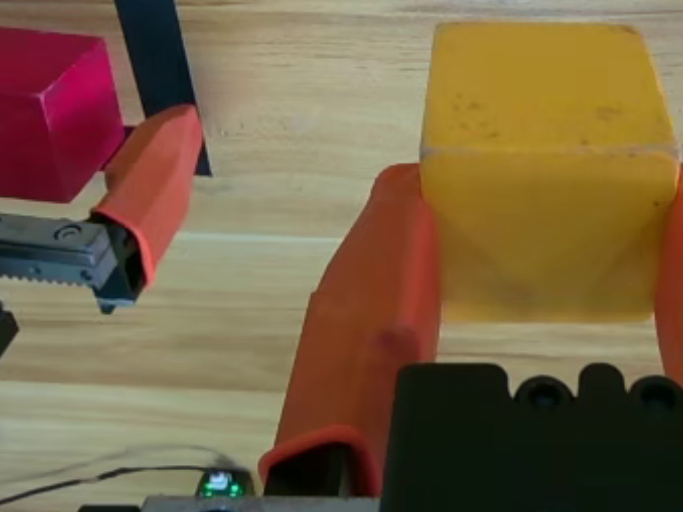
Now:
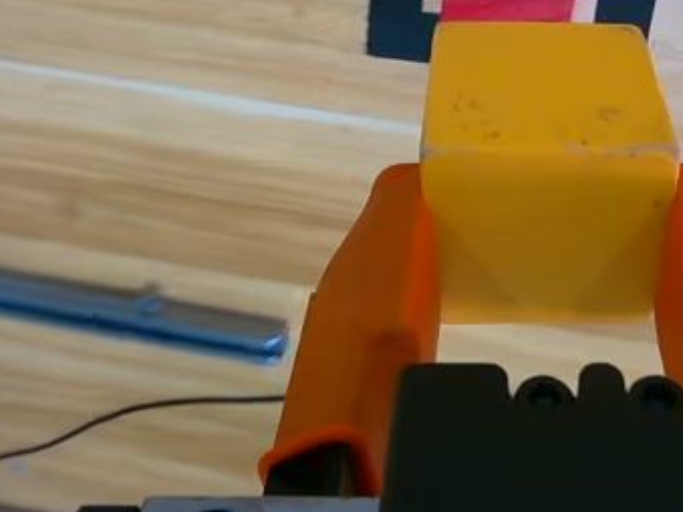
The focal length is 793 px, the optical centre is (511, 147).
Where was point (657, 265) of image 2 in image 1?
moved
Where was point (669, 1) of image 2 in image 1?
[205, 90]
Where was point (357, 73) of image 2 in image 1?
out of view
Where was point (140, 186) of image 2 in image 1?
out of view
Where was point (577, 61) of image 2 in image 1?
moved
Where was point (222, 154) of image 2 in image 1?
out of view
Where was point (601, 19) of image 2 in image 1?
[148, 113]
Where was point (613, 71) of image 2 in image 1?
moved
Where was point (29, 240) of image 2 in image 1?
out of view
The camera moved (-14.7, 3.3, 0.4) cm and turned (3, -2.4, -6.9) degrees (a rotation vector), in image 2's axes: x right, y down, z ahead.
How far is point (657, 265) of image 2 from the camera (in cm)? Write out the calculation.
Same point in image 1: it moved, so can't triangulate
Estimated depth ≈ 13.8 cm
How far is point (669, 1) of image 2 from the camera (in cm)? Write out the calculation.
Same point in image 1: (205, 90)
Lens distortion: small
Corrected for the turn = (205, 90) rotated by (-3, 2.4, 6.9) degrees = (250, 98)
Disparity in x = 250 - 669 = -419 px
Pixels from centre = 250 - 511 = -261 px
Depth = (focal length * move right - pixels from centre * move ahead) / disparity = (793 * (-14.7) - (-261) * 0.4) / (-419) = (-11657.1 - (-104.4)) / (-419) = -11552.7 / (-419) = 27.6 cm
